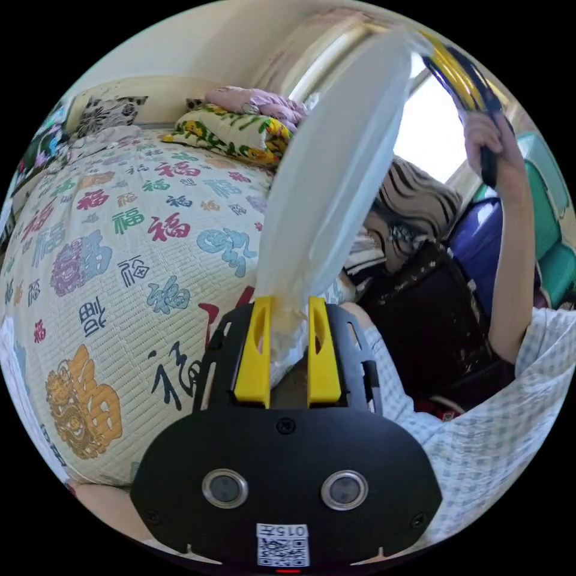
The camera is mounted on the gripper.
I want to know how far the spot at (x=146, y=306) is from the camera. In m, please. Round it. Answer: roughly 0.25 m
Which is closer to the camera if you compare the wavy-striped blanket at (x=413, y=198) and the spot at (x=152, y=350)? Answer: the spot at (x=152, y=350)
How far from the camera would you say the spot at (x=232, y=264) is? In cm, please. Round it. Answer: roughly 43 cm
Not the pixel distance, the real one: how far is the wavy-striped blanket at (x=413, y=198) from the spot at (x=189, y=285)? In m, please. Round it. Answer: roughly 1.09 m
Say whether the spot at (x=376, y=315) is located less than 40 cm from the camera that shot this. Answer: no
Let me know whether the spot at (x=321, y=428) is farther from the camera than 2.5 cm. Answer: yes
